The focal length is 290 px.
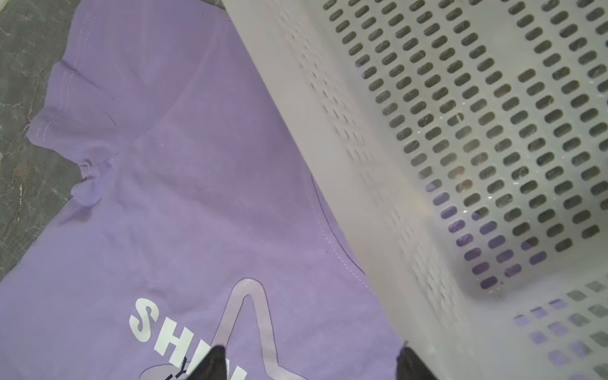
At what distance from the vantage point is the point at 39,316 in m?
0.27

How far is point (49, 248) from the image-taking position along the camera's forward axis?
0.27 m

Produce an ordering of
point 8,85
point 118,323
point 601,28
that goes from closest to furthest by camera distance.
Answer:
point 601,28 < point 118,323 < point 8,85

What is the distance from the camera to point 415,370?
7.7 centimetres

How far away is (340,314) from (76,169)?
26.4cm

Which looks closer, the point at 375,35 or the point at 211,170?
the point at 375,35

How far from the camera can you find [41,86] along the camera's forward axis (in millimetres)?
284

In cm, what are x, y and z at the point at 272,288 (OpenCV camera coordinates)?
(-2.4, 7.1, 21.8)

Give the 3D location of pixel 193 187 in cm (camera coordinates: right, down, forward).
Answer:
(-9.1, -0.1, 23.8)

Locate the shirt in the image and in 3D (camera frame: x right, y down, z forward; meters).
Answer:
(166, 206), at (-0.116, 0.014, 0.244)

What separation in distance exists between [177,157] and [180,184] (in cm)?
2.1

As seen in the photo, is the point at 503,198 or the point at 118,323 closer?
the point at 503,198

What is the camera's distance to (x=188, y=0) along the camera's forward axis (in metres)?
0.25

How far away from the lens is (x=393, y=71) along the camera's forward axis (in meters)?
0.20

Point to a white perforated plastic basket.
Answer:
(540, 119)

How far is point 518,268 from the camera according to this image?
0.570 ft

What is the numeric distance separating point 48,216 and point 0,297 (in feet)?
0.32

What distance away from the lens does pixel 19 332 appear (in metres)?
0.28

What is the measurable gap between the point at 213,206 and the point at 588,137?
0.838 feet
